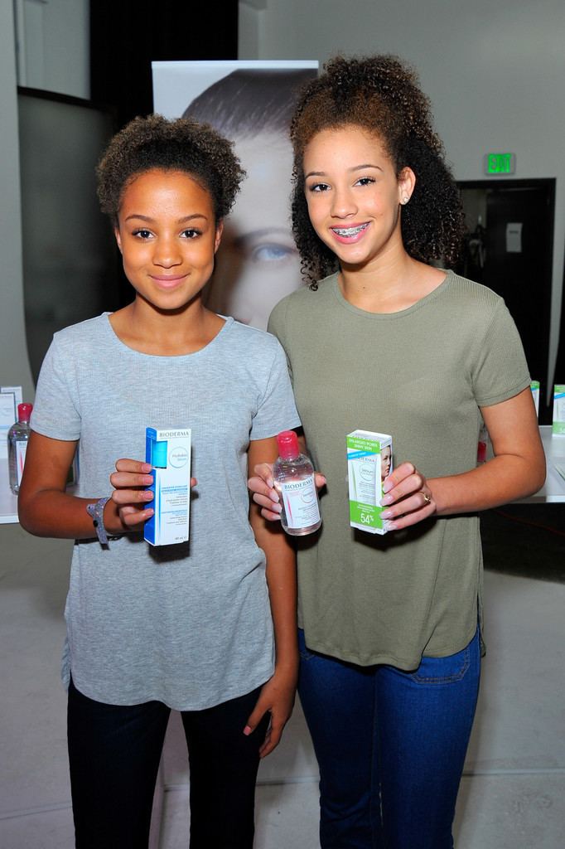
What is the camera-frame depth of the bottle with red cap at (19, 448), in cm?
224.1
